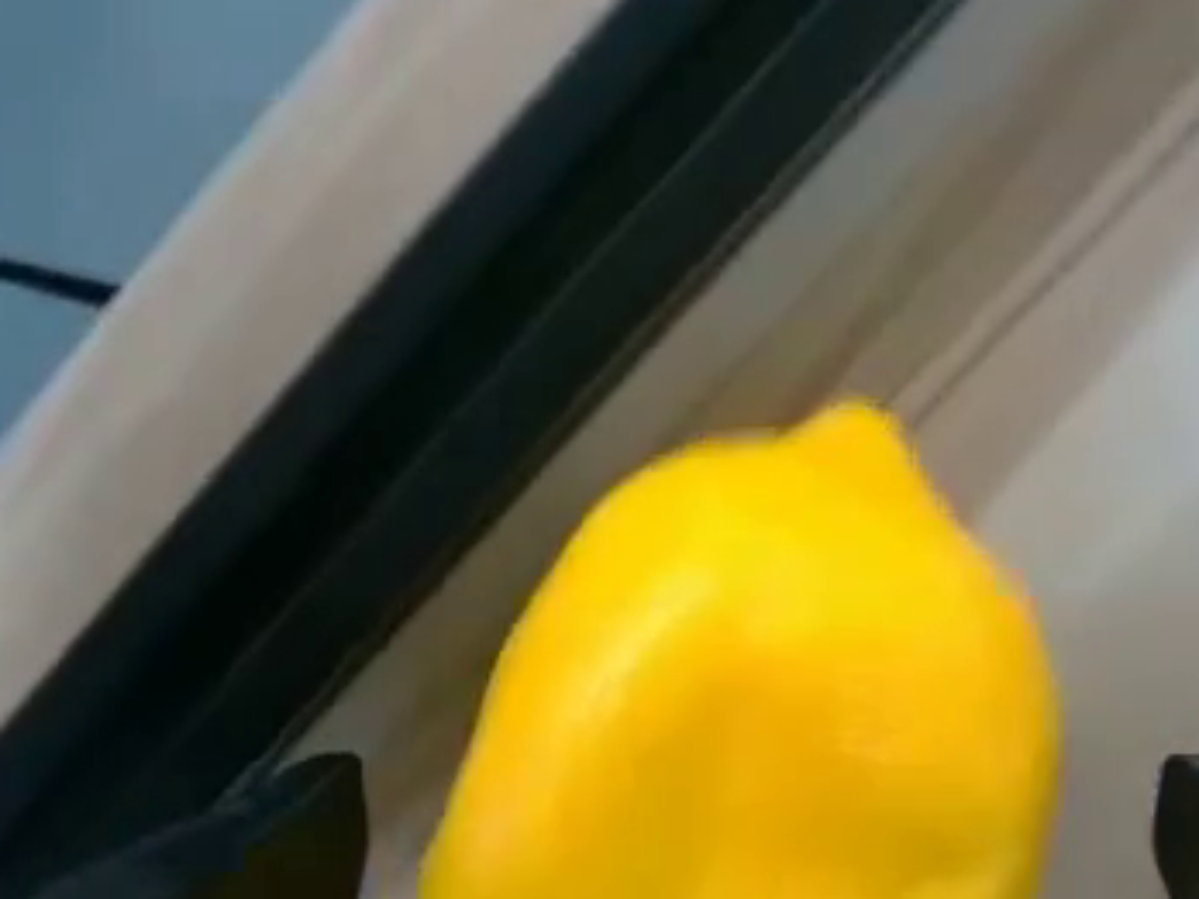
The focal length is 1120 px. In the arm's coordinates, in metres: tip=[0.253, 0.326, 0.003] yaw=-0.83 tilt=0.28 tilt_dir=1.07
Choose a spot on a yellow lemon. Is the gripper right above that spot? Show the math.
Yellow lemon: at (735, 818)
Spot straight below the gripper: (775, 814)
Offset right in the image: about -0.003 m
Offset up in the image: about 0.008 m
Image right, in the arm's axes = (cos(yaw), sin(yaw)) = (cos(-0.83), sin(-0.83)) = (0.675, -0.738)
Image up, in the arm's axes = (-sin(yaw), cos(yaw)) = (0.738, 0.675)
Move = offset right * image right + offset up * image up = -0.003 * (0.675, -0.738) + 0.008 * (0.738, 0.675) = (0.004, 0.008) m
Goal = tip + move = (0.253, 0.326) + (0.004, 0.008) = (0.257, 0.334) m
Length of the move = sqrt(0.004^2 + 0.008^2) = 0.009 m
Lined up (within 0.02 m)? 0.009 < 0.02, so yes
